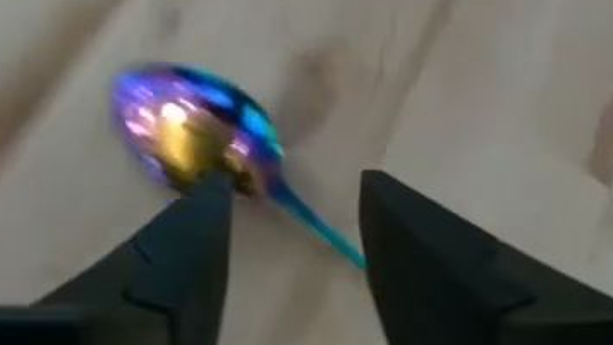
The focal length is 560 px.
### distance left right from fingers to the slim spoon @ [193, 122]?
2.6 cm left, more or less.

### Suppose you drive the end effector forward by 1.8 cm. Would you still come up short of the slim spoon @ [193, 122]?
yes

